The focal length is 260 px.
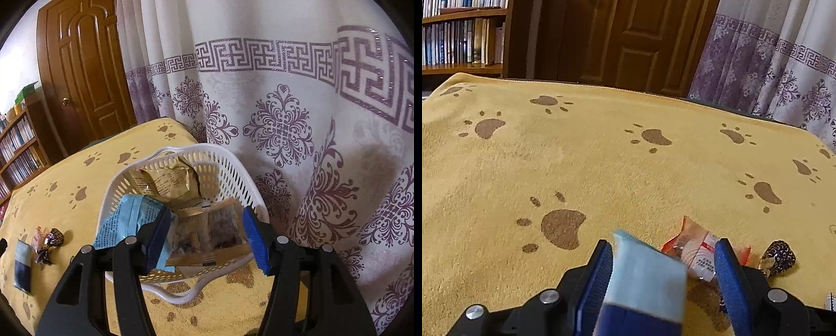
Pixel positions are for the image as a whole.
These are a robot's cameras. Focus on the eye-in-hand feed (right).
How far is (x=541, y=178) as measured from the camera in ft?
0.834

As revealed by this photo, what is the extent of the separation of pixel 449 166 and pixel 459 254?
4.33 inches

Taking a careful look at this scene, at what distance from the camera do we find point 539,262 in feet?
0.605

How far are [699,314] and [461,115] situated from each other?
1.168 ft

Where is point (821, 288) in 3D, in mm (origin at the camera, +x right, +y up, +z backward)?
(190, -122, -192)

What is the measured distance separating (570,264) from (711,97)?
3.159ft

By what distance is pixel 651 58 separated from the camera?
1.221m

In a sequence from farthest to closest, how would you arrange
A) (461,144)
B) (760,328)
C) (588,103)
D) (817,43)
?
1. (817,43)
2. (588,103)
3. (461,144)
4. (760,328)

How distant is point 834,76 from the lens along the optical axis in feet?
1.759

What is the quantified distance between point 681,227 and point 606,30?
1.154 m

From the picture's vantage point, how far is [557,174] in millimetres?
264

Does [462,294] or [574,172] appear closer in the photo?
[462,294]

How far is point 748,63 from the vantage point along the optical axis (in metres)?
0.851

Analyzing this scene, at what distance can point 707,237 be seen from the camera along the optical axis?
0.668 feet

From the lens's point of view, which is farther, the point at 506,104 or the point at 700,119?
the point at 700,119

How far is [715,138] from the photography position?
1.282 ft

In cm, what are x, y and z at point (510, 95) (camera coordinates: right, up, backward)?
(-18.7, 11.3, -37.1)
